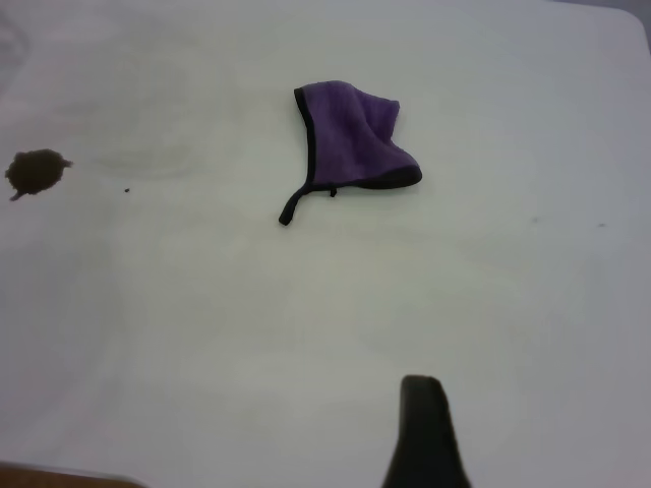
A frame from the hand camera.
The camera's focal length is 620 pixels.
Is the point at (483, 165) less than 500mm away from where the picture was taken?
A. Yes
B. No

B

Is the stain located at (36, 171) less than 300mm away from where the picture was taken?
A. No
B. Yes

A

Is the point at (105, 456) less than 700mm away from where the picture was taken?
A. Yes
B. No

A

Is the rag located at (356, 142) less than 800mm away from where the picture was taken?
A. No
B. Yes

B

